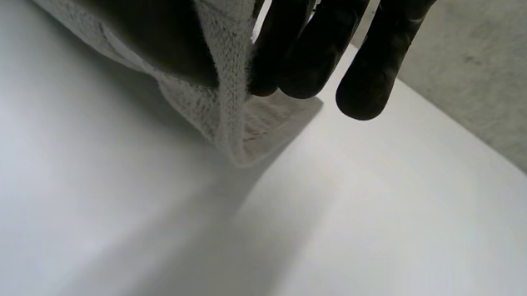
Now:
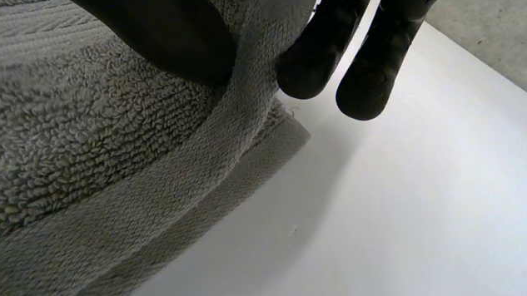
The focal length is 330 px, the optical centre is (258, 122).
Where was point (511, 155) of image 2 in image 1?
[432, 163]
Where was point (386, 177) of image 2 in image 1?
[356, 169]
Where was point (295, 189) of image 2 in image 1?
[316, 170]
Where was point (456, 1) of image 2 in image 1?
[412, 61]
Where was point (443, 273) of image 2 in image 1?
[380, 209]
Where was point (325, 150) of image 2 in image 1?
[328, 155]
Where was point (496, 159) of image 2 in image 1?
[421, 165]
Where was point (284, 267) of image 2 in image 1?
[314, 196]
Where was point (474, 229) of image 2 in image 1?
[399, 194]
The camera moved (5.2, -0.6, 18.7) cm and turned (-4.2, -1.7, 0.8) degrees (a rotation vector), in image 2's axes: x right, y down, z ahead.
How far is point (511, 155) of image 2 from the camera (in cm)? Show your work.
Same point in image 1: (432, 163)
Lens distortion: small
Without the rotation = (432, 163) rotated by (4.2, 1.7, -0.8) degrees = (444, 137)
Parallax in x = 444 - 511 = -67 px
Pixels from centre = 444 - 258 = 186 px
Depth = (focal length × move right - pixels from centre × move ahead) / parallax = (330 × 5.2 - 186 × 18.7) / (-67) = (1716 - 3478.2) / (-67) = -1762.2 / (-67) = 26.3 cm
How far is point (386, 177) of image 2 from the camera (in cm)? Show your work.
Same point in image 1: (356, 169)
Lens distortion: small
Without the rotation = (356, 169) rotated by (4.2, 1.7, -0.8) degrees = (366, 143)
Parallax in y = 143 - 177 = -34 px
Pixels from centre = 143 - 122 = 21 px
Depth = (focal length × move down - pixels from centre × move ahead) / parallax = (330 × (-0.6) - 21 × 18.7) / (-34) = (-198 - 392.7) / (-34) = -590.7 / (-34) = 17.4 cm
